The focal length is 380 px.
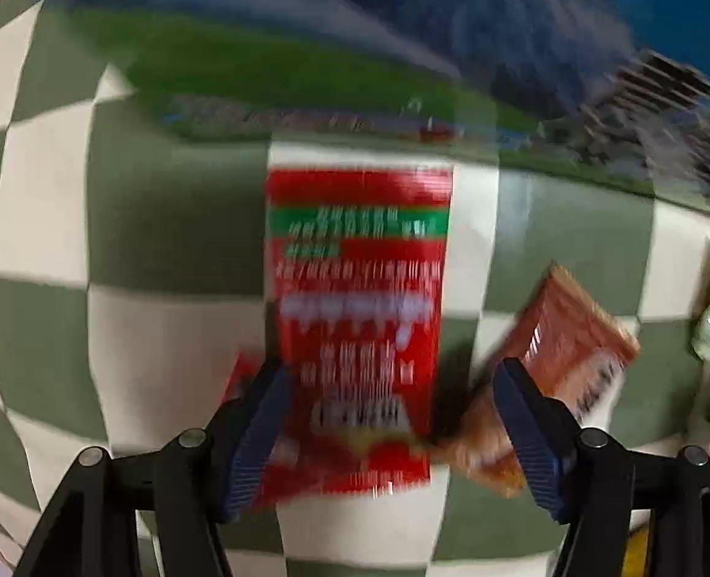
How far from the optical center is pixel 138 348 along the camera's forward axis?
0.123m

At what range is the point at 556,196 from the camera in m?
0.119

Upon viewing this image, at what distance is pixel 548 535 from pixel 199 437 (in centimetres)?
17.2

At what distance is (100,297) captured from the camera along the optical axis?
12.1 cm

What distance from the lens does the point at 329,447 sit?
0.411 feet

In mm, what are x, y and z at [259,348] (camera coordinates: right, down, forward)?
(-32, 20, 123)

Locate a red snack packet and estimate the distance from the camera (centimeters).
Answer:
[358, 326], 11.9 centimeters

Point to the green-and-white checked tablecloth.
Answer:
(45, 228)

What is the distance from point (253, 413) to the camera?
0.291ft

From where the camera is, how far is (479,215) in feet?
0.389

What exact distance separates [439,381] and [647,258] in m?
0.099

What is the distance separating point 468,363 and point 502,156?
7.0 centimetres

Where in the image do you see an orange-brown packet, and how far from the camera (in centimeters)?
(572, 356), 12.2 centimeters

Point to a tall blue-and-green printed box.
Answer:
(450,0)

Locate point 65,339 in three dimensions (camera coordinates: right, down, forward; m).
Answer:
(-0.119, 0.023, 0.123)

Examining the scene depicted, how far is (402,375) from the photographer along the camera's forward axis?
121 millimetres

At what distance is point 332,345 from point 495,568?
14.9 centimetres

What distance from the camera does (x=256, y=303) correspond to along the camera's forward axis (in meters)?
0.121
